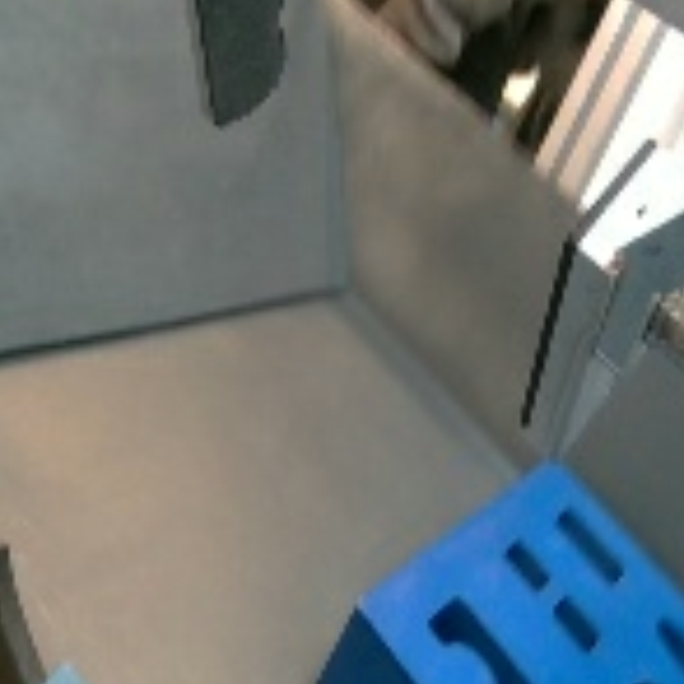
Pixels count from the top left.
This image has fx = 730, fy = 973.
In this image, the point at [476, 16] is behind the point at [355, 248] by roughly 128 mm.
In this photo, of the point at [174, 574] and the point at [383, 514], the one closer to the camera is the point at [174, 574].
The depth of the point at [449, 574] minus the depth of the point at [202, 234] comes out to -149 mm.
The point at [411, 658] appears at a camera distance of 295 mm.
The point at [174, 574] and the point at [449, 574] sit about 129 mm from each other.
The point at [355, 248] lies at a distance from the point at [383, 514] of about 231 mm.
